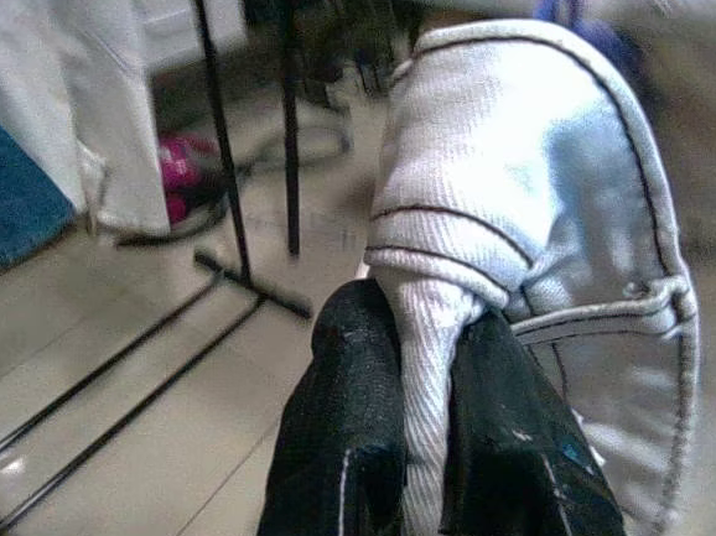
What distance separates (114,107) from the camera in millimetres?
647

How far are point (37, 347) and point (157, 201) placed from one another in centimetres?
50.1

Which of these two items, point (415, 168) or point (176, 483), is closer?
point (415, 168)

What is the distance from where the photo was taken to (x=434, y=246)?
70 mm

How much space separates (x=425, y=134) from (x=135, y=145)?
0.68 metres

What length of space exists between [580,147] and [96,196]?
67.6cm

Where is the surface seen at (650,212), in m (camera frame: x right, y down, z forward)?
(0.054, -0.010, 0.091)

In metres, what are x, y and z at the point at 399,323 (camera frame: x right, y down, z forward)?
(0.006, 0.008, 0.070)

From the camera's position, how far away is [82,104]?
0.62m

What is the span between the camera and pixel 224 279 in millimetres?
1134

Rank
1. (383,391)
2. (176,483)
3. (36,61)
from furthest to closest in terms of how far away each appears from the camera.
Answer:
(176,483) → (36,61) → (383,391)

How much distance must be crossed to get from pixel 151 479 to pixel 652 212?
92.4 centimetres

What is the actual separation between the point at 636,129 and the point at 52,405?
1.04 m

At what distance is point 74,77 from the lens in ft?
1.99

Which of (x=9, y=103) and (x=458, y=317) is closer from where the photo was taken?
(x=458, y=317)

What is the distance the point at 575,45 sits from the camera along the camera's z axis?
8.4 centimetres

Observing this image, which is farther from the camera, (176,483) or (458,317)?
(176,483)

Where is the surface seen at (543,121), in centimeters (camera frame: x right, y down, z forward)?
(3.0, -2.4, 8.1)

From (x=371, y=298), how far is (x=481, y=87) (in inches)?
1.55

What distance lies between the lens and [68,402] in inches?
35.85

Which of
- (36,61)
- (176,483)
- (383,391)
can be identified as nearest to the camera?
(383,391)

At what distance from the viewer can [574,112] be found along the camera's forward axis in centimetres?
8.3

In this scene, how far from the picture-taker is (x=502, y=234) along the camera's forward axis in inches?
2.83
